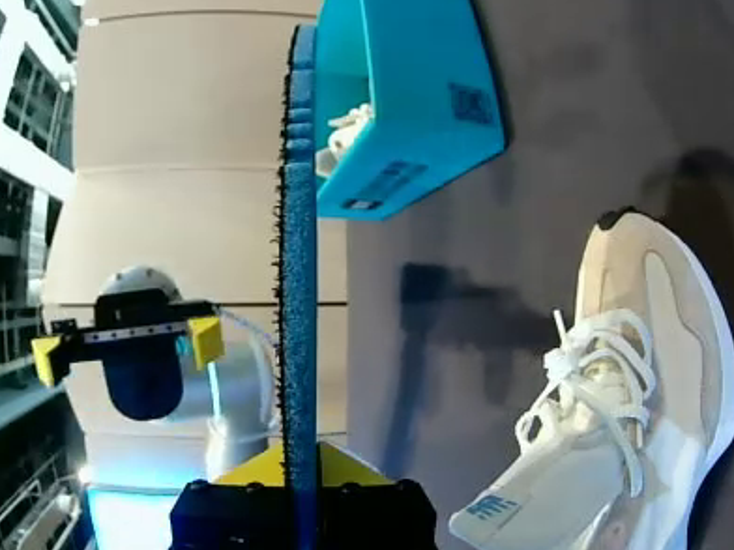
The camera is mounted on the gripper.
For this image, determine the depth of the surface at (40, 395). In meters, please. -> Looks like 4.825 m.
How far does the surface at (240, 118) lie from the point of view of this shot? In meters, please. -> Estimated at 1.719 m.
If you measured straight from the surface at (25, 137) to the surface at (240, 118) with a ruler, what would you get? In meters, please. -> Roughly 5.506 m in a straight line.
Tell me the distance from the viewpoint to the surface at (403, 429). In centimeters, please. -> That's 59.0 cm.
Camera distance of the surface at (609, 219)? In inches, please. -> It's 7.8 in away.
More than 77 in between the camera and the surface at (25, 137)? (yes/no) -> Yes
